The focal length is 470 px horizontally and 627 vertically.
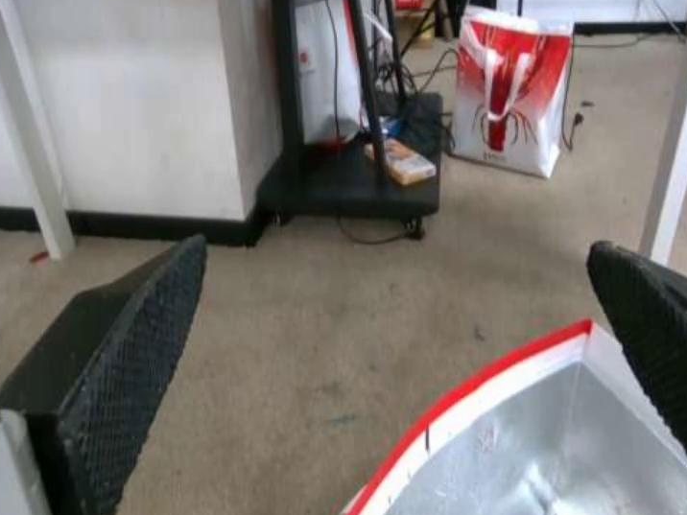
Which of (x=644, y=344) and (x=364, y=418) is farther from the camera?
(x=364, y=418)

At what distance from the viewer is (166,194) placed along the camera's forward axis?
1008 millimetres

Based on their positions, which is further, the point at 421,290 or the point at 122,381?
the point at 421,290

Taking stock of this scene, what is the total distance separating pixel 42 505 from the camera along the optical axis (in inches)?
2.71

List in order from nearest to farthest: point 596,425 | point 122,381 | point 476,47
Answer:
point 122,381
point 596,425
point 476,47

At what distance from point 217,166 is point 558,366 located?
30.96 inches

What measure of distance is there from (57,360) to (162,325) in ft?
0.067

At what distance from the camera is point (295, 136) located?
102.1cm

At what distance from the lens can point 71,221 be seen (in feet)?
3.524

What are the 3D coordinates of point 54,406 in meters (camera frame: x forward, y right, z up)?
(0.070, -0.043, -0.016)

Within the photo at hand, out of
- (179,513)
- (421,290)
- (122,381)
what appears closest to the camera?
(122,381)

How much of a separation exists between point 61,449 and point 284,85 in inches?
37.84

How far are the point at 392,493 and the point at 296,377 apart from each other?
1.610 ft

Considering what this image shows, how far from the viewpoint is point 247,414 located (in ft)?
2.240

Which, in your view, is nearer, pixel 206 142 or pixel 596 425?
pixel 596 425

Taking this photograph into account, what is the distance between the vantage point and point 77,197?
1057 mm

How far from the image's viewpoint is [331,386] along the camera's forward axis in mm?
711

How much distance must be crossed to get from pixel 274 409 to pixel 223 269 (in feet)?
1.122

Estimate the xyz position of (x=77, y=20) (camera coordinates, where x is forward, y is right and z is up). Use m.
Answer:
(0.890, -0.513, 0.343)

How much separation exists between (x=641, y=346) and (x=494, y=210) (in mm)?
1031

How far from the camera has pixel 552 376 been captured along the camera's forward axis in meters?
0.311

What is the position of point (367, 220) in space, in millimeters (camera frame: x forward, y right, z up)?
(1075, 54, 65)

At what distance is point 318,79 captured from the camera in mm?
1048
